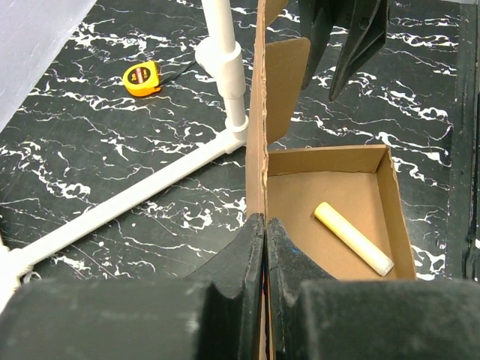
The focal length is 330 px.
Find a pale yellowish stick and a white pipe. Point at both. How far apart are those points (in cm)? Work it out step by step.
Pale yellowish stick: at (325, 213), depth ≈ 42.1 cm
White pipe: at (78, 228), depth ≈ 42.7 cm
Gap in the image plane ≈ 32.7 cm
Depth gap = 42.7 - 42.1 = 0.6 cm
Straight-line distance = √(gap in the image plane² + depth gap²) = √(32.7² + 0.6²) = 32.7 cm
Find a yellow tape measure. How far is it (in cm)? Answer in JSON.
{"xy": [142, 82], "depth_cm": 53.4}
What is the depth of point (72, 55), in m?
0.595
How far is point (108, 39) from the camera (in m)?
0.609
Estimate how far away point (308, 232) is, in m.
0.430
